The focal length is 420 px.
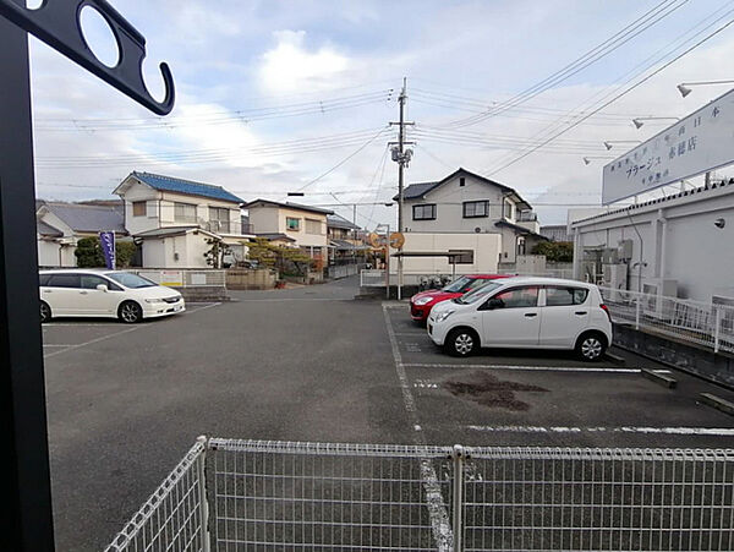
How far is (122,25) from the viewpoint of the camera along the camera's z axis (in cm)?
115

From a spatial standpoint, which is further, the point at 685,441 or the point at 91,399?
the point at 91,399

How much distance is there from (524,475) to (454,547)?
129cm

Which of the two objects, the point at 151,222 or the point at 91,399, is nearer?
the point at 91,399

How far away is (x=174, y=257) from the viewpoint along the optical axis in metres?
22.7

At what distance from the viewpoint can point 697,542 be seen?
261 centimetres

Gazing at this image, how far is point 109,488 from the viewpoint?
10.4ft

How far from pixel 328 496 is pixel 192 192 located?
27.2m

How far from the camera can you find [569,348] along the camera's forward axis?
7.08 metres

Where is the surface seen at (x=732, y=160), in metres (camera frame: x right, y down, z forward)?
(6.40, -2.01, 7.28)

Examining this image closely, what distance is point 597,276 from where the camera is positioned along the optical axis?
12562 millimetres

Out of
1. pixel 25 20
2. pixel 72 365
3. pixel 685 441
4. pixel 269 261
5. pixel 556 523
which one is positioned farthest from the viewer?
pixel 269 261

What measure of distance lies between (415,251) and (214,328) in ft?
35.7

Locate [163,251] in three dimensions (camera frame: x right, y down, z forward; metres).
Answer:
(-11.13, -1.34, 22.72)

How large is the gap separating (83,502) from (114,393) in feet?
8.65

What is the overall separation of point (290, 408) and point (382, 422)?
1.12 m

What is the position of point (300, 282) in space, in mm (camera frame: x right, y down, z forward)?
(-3904, 358, 24344)

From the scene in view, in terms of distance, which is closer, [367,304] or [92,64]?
[92,64]

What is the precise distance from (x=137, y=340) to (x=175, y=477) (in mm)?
7803

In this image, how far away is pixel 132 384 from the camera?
568 cm

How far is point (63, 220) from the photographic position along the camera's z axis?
25219mm

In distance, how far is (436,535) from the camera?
8.59 feet

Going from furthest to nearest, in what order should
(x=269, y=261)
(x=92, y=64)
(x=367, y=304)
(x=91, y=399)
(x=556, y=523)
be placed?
(x=269, y=261) > (x=367, y=304) > (x=91, y=399) > (x=556, y=523) > (x=92, y=64)
